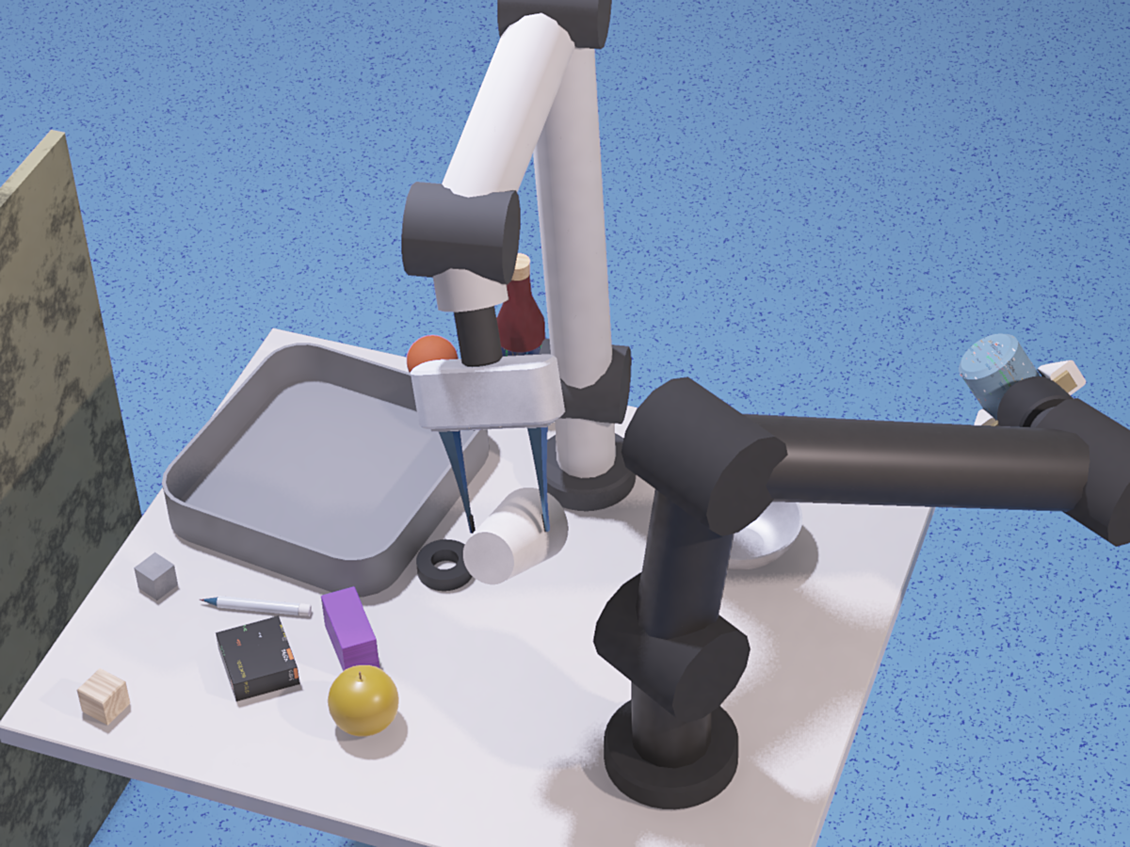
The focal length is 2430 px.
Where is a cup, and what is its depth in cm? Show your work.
Location: (515, 537)
Edge pixels: (491, 514), (539, 563)
Span in the image = sqrt((539 - 491)^2 + (563 - 514)^2) = 69 px
Real span ≈ 7.0 cm
Distance from the camera = focal length * real span / span in the image = 2430 * 7.0 / 69 = 246.5 cm
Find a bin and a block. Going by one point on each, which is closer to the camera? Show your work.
Bin: pixel (318, 471), depth ≈ 294.5 cm
Block: pixel (104, 696), depth ≈ 263.8 cm
Comparison: 263.8 < 294.5
Answer: block
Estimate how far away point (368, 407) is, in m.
3.03
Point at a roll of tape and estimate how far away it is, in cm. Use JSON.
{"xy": [440, 575], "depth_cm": 278.7}
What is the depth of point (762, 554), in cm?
281.8
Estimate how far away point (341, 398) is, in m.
3.04
